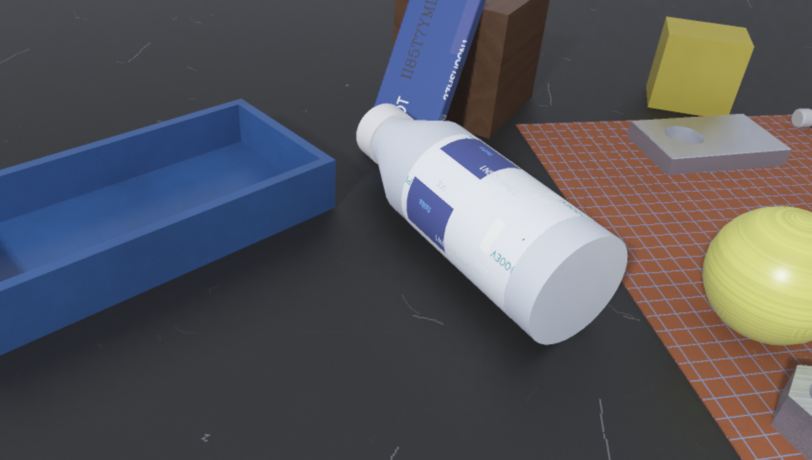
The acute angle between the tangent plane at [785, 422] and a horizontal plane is 90°.
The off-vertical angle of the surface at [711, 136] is 90°.
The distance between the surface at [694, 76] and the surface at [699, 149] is 7.5 centimeters.
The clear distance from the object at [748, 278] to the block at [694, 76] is 18.4 centimeters.
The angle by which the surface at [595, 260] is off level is 90°.
